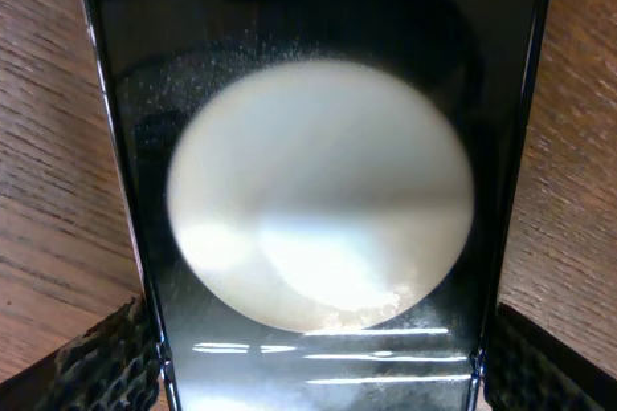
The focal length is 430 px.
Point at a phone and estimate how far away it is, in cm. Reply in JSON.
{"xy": [213, 7], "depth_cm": 6.8}
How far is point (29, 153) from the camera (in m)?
0.086
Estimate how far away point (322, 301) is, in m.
0.083
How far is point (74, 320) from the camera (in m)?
0.101
